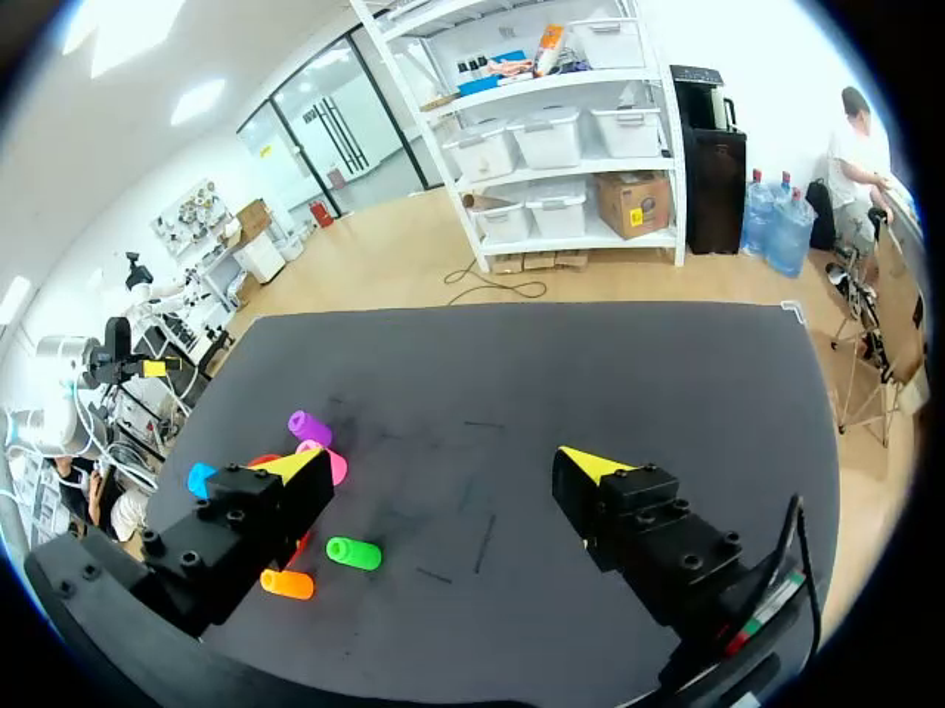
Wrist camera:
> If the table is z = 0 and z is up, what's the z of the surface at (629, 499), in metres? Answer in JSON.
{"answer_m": 0.196}
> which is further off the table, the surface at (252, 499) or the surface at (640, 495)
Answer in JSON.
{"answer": "surface at (252, 499)"}
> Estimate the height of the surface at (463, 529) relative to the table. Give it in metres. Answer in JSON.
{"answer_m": 0.000}
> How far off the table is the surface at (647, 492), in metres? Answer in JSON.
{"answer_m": 0.195}
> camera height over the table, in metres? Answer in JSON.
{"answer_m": 0.280}
